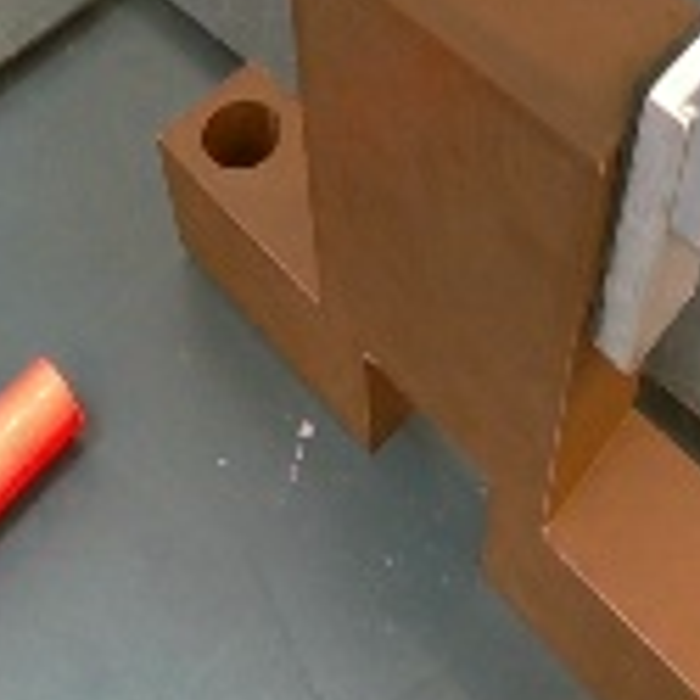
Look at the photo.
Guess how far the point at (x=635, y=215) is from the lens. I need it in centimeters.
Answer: The distance from the camera to the point at (x=635, y=215) is 12.1 cm.
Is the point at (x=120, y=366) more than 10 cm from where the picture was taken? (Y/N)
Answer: Y
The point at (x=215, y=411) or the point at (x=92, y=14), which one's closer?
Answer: Between the point at (x=92, y=14) and the point at (x=215, y=411), the one more in the foreground is the point at (x=215, y=411).
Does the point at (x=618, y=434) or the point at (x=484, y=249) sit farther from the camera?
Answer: Of the point at (x=618, y=434) and the point at (x=484, y=249), the more distant from the viewpoint is the point at (x=618, y=434).
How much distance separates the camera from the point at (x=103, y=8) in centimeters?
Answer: The camera is separated from the point at (x=103, y=8) by 29.8 cm.
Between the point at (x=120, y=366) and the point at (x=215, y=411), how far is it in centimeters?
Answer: The Euclidean distance from the point at (x=215, y=411) to the point at (x=120, y=366) measures 2.7 cm.
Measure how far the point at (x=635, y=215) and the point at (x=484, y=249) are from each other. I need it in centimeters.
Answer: The vector from the point at (x=635, y=215) to the point at (x=484, y=249) has a length of 2.9 cm.
